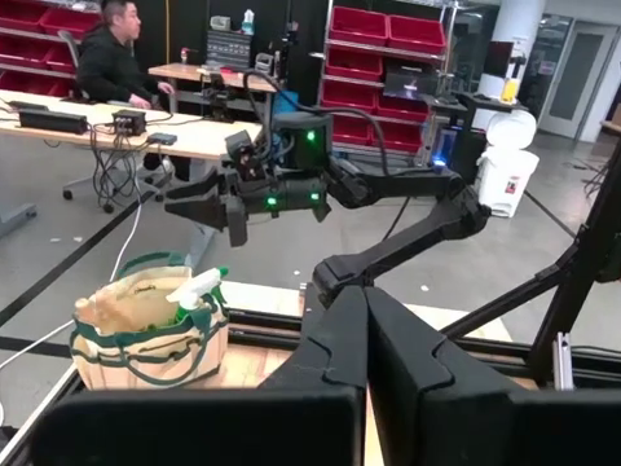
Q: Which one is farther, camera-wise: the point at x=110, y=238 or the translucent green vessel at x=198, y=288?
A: It's the point at x=110, y=238.
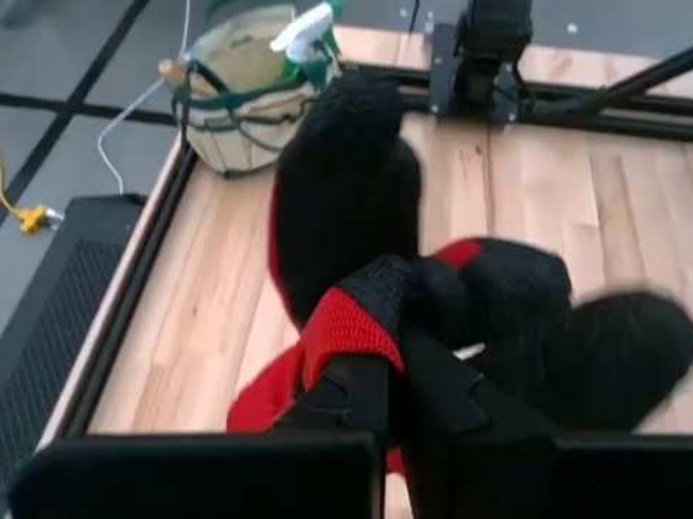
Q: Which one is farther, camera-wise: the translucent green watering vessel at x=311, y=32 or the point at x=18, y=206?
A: It's the point at x=18, y=206.
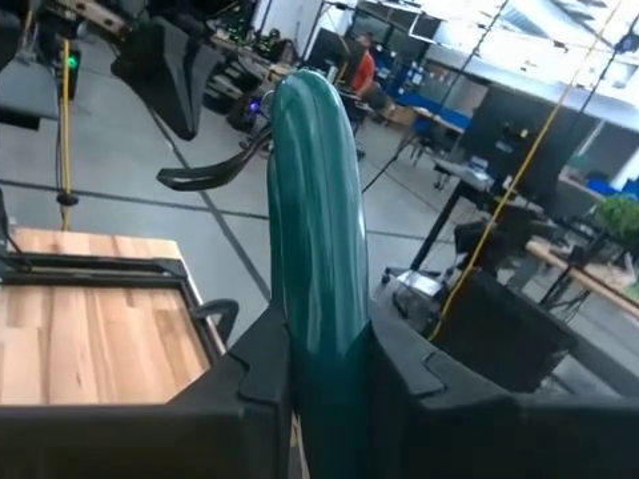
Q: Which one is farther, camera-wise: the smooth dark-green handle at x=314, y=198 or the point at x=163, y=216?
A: It's the point at x=163, y=216.
